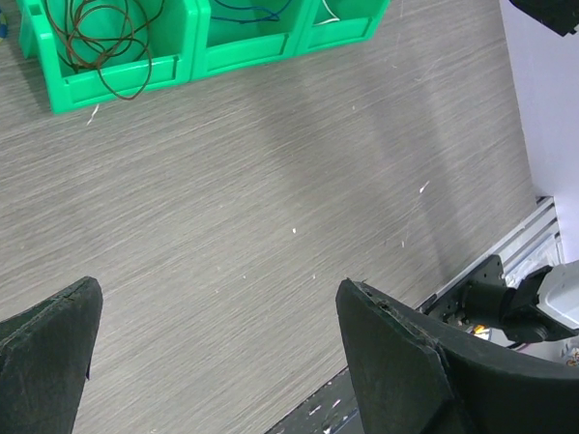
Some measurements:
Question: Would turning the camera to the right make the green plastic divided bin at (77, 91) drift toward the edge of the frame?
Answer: yes

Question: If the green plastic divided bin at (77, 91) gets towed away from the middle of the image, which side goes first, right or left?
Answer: left

